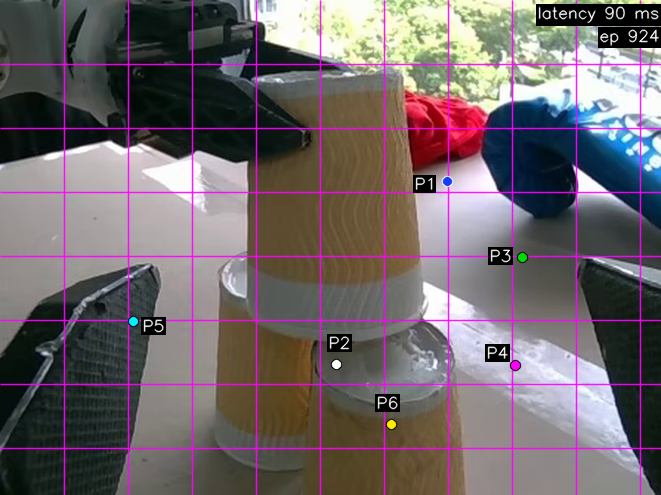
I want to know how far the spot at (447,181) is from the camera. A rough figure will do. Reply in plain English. The photo places the spot at (447,181) at a depth of 60 cm.
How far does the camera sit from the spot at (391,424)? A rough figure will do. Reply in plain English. The distance between the camera and the spot at (391,424) comes out to 19 cm.
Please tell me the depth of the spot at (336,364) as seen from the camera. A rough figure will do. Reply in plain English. The camera sees the spot at (336,364) at a depth of 21 cm.
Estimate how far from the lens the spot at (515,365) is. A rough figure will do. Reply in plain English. Along the camera's viewing axis, the spot at (515,365) is 33 cm out.
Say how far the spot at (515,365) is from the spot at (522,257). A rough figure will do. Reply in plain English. The actual distance between the spot at (515,365) and the spot at (522,257) is close to 14 cm.
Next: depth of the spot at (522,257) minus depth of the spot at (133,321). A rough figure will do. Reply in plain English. The extra depth of the spot at (522,257) over the spot at (133,321) is 36 cm.
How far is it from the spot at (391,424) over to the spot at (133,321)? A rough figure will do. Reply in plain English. The distance from the spot at (391,424) to the spot at (133,321) is 12 cm.
